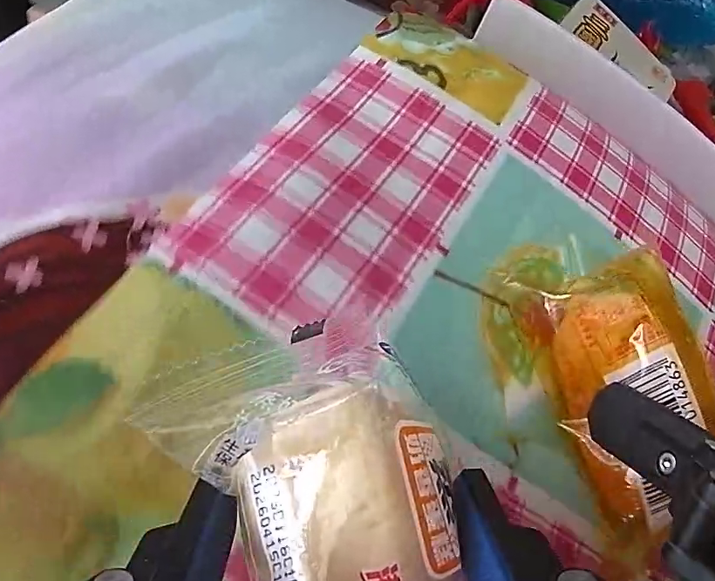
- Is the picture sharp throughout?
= No, it looks somewhat soft and blurry, especially in the printed patterns on the cloth.
- what is distance of the point at (406, 512) to the camera
(Unit: mm)
= 88
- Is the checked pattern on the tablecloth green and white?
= No, it's pink and white.
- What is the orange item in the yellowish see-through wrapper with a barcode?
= A packaged snack, possibly a bread or cake.
